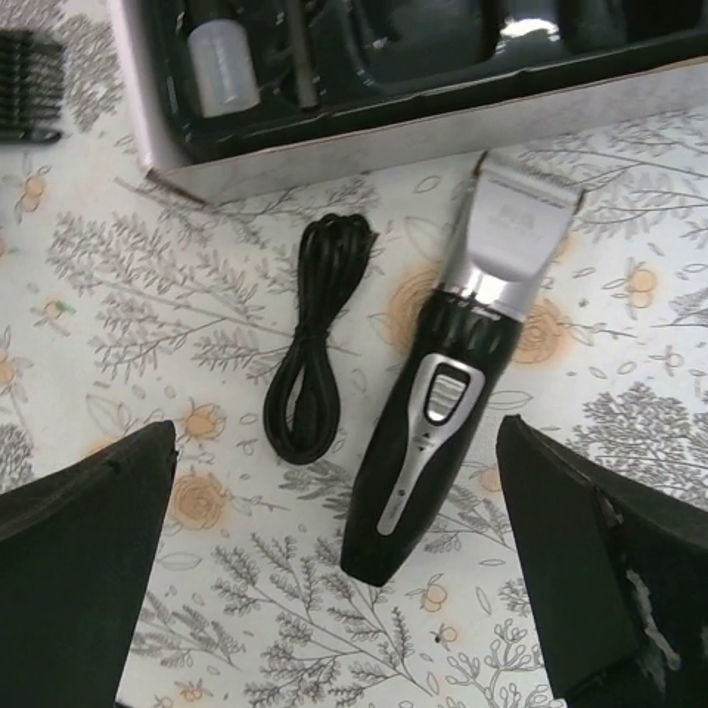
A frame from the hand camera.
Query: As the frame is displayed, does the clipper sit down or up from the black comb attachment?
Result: down
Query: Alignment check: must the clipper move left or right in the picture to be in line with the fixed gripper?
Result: left
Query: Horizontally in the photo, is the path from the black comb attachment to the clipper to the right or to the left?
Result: right
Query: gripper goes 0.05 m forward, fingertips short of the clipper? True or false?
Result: true
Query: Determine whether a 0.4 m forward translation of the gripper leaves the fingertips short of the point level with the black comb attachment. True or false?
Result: false
